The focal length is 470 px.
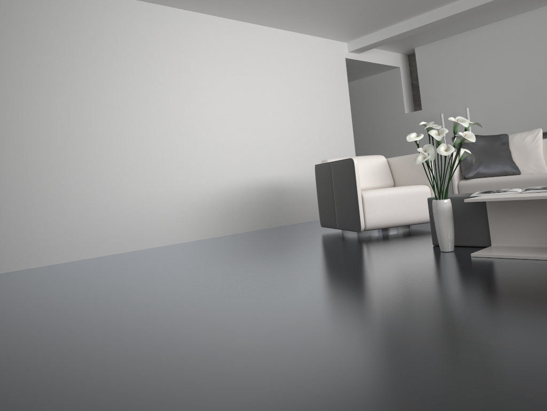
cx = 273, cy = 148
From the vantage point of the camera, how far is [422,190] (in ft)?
13.1

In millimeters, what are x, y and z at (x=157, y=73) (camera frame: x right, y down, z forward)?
(-1195, -783, 4860)

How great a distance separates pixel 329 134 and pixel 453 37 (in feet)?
8.30

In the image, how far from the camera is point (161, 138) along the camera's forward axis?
4.80m

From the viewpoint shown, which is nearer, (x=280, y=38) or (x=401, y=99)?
(x=280, y=38)

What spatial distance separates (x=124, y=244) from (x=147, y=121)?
1.21 metres

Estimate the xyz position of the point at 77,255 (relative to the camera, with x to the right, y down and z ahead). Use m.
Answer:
(-1.72, 0.93, 4.13)

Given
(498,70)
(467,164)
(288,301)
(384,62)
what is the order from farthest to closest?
(384,62)
(498,70)
(467,164)
(288,301)

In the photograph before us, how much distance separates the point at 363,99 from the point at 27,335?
7.26 metres

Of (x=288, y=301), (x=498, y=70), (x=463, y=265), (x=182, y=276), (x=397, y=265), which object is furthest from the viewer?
(x=498, y=70)

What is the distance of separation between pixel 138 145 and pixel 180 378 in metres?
3.60

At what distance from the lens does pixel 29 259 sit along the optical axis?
3.87 meters

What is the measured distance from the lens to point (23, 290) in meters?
2.83

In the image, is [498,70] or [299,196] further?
[498,70]

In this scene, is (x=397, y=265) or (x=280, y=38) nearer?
(x=397, y=265)

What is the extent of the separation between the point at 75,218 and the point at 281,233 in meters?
1.99

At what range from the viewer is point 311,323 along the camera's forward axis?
1.63 m

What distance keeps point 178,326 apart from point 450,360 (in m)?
0.98

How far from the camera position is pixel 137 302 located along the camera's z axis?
223cm

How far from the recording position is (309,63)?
6.39 m

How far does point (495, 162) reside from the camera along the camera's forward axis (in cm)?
451

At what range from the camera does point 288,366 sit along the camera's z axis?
1262 millimetres

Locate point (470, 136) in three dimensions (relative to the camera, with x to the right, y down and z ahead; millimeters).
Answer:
(1096, -71, 2611)
